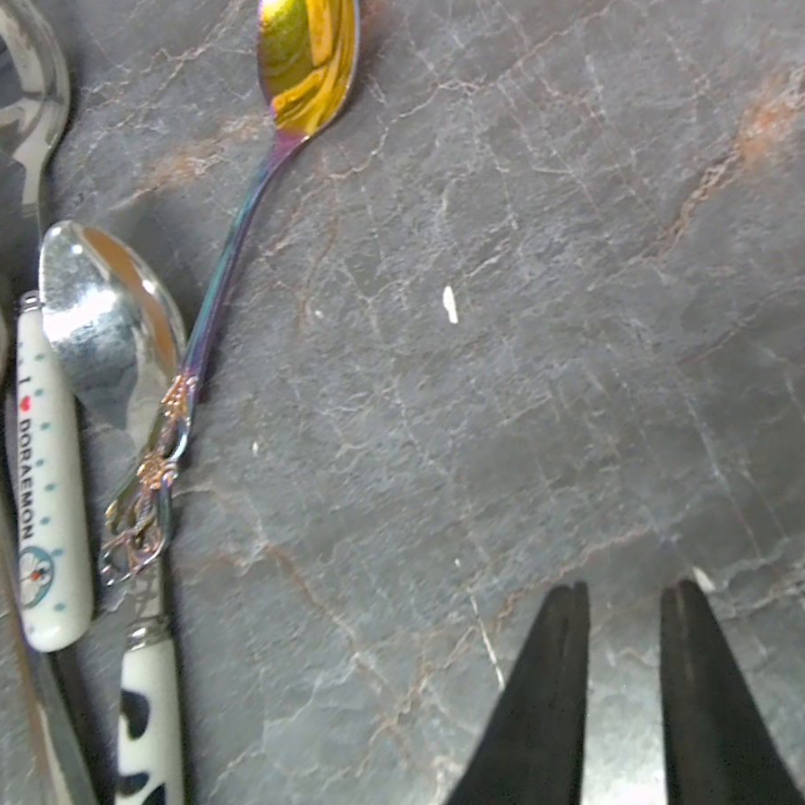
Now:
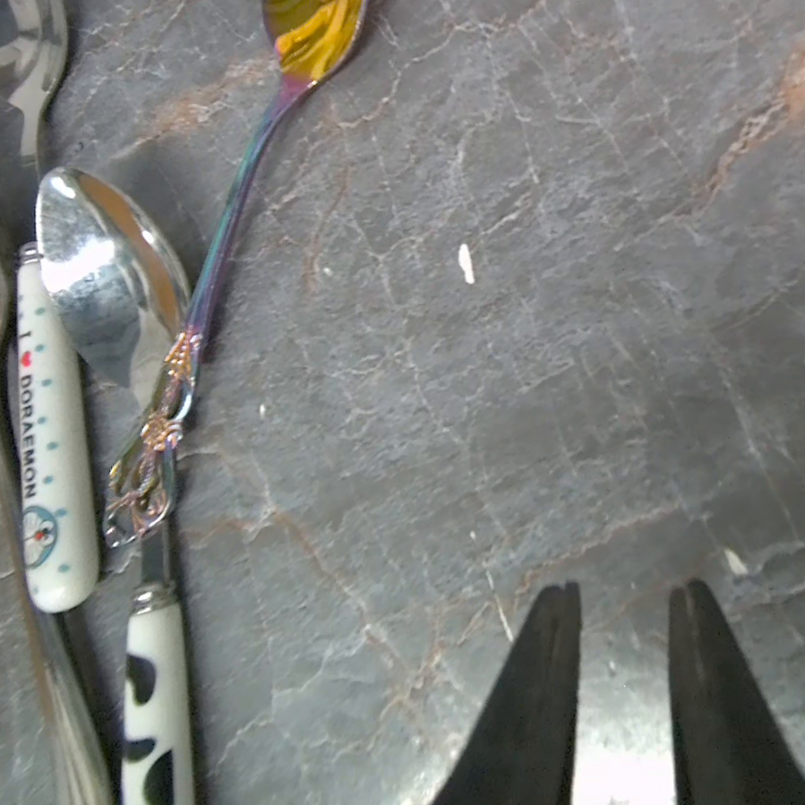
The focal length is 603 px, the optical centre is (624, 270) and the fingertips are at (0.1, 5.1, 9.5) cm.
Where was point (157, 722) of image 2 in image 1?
[149, 756]
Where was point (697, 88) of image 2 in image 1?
[661, 141]
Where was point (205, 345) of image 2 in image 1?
[201, 386]
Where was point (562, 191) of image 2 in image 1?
[539, 236]
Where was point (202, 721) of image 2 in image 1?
[194, 755]
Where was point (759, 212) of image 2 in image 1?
[719, 253]
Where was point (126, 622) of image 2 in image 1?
[120, 659]
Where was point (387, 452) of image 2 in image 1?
[375, 485]
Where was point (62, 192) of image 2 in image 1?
[65, 244]
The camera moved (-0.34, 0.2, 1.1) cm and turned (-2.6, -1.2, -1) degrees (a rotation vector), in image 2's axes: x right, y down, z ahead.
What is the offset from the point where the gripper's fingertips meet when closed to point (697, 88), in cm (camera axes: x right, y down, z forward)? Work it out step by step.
Same point in image 1: (661, 141)
Lens distortion: small, but non-square pixels can throw off triangulation
Depth ≈ 13.1 cm
Right of the camera ≈ 1.6 cm
Down from the camera ≈ -3.7 cm
Offset = (right, down, depth) − fingertips = (1.6, -3.7, 13.1) − (0.1, 5.1, 9.5) = (1.5, -8.8, 3.6) cm
Between the fingers? no
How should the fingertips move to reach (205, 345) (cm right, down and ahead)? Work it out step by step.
Same point in image 1: (201, 386)
Lens distortion: small
Without the rotation = (201, 386) rotated by (2.6, 1.2, 1) degrees = (221, 349)
Disparity in x = 221 − 205 = 16 px
Pixels from centre = 221 − 624 = -403 px
Depth = (focal length × move right − pixels from centre × move ahead) ÷ disparity = (603 × (-0.34) − (-403) × 1.1) ÷ 16 = (-205.02 − (-443.3)) ÷ 16 = 238.28 ÷ 16 = 14.9 cm
Right of the camera ≈ -10.4 cm
Down from the camera ≈ 1.7 cm
Offset = (right, down, depth) − fingertips = (-10.4, 1.7, 14.9) − (0.1, 5.1, 9.5) = (-10.5, -3.4, 5.4) cm
Between the fingers? no
